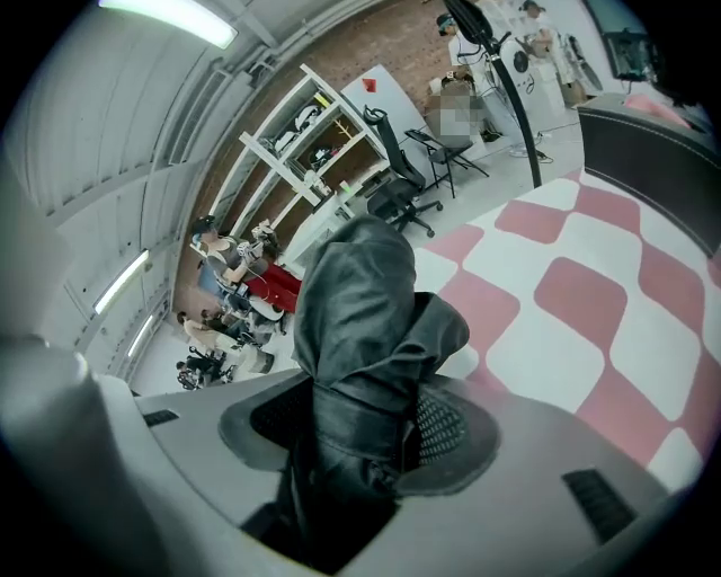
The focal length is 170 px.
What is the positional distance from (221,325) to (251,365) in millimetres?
2227

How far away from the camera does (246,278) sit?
1.284 m

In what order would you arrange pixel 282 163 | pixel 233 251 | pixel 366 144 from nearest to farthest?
pixel 233 251, pixel 282 163, pixel 366 144

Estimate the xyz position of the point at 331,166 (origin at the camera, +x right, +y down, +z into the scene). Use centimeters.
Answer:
(-41.7, -180.9, 223.1)

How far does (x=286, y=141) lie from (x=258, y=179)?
3.393ft

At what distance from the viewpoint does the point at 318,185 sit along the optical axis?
4.997ft

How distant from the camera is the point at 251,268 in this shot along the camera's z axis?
1.282 metres

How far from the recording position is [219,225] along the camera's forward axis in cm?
259.4

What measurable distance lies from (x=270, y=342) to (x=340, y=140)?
3.295 meters

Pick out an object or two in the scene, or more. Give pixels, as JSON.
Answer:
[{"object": "checked cloth", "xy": [586, 303]}]

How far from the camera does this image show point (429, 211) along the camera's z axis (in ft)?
5.595

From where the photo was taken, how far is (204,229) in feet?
3.435

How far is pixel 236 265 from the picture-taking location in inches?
47.89

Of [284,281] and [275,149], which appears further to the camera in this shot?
[275,149]

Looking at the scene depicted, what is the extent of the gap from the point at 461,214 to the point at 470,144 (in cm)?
72.8

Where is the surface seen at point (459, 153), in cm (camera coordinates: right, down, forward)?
(93.9, -126.0, 123.6)

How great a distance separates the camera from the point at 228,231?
2.651 m

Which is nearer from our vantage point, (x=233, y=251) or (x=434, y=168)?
(x=233, y=251)
